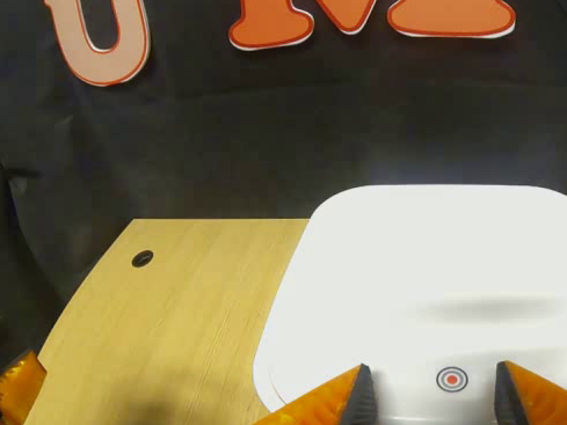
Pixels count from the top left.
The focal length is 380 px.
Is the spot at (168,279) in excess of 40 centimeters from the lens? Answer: Yep.
